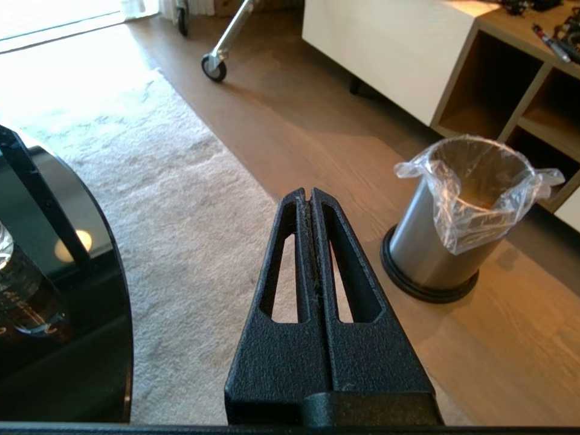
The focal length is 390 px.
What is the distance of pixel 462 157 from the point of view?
81.4 centimetres

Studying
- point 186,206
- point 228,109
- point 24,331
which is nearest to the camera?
point 24,331

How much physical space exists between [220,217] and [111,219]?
27.8cm

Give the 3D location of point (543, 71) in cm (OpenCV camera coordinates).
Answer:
(51.6, -29.7, 82.8)

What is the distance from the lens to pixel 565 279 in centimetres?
96.4

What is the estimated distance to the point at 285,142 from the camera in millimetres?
1242

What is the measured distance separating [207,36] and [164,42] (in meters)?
0.181

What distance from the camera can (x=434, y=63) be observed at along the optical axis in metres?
1.035

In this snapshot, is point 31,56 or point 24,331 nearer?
point 24,331

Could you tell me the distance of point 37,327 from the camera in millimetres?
365

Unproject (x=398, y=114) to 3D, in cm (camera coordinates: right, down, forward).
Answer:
(36.6, -34.8, 136.1)

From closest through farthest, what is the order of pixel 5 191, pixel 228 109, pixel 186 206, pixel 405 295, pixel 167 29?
pixel 5 191
pixel 405 295
pixel 186 206
pixel 228 109
pixel 167 29

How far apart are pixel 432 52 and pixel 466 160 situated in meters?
0.368

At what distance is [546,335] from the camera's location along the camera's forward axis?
87.2cm

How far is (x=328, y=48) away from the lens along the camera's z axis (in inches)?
53.43

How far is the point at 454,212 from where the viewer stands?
65.6cm

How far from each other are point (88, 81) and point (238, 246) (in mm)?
909

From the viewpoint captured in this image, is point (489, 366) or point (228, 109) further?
point (228, 109)

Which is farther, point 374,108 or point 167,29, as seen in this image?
point 167,29

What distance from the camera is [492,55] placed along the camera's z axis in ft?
3.291

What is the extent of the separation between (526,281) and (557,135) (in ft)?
1.117

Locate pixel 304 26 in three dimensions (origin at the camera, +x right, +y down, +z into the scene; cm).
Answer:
(5.1, -67.6, 141.3)

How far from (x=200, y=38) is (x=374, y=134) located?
2.851 ft
